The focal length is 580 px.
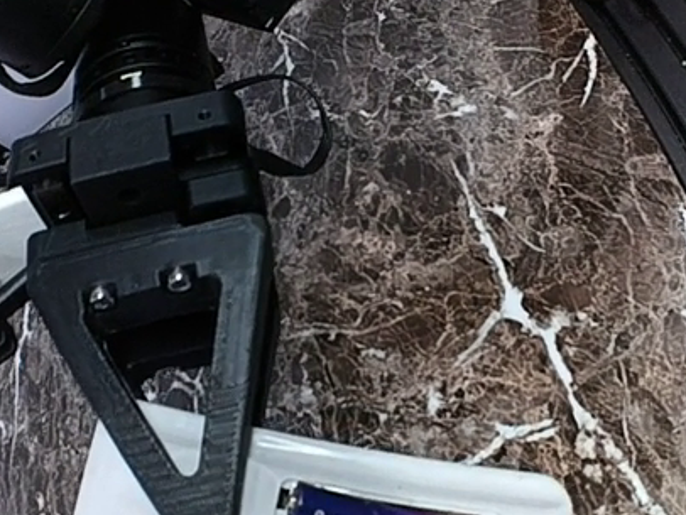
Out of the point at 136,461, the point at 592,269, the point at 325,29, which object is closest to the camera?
the point at 136,461

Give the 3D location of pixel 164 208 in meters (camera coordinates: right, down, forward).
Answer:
(-0.046, -0.013, 0.145)

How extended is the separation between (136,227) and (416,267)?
0.712 ft

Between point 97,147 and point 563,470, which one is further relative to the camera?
point 563,470

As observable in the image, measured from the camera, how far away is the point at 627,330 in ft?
0.874

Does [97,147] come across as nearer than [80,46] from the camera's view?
Yes

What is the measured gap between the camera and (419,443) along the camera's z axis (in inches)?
11.77

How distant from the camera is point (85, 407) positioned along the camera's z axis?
0.436m

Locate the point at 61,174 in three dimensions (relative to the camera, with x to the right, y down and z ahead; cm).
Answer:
(-7.2, -2.2, 13.6)

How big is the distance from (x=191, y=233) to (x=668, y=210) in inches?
9.86

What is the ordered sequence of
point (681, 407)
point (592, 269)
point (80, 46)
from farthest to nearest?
point (592, 269) → point (681, 407) → point (80, 46)

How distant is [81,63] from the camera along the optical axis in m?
0.189

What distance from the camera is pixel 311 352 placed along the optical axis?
1.154 feet

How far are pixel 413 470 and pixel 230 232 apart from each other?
76 millimetres

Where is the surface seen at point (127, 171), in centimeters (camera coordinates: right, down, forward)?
(-5.1, -2.1, 13.1)

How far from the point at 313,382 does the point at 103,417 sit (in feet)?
0.722

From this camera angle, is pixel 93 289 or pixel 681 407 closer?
pixel 93 289

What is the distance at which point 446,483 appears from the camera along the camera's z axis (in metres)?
0.137

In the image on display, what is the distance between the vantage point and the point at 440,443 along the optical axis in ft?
0.965

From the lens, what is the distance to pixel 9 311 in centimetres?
16.4

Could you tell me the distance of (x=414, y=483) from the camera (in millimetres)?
137

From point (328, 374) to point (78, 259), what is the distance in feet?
0.728

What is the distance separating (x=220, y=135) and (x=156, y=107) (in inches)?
0.73
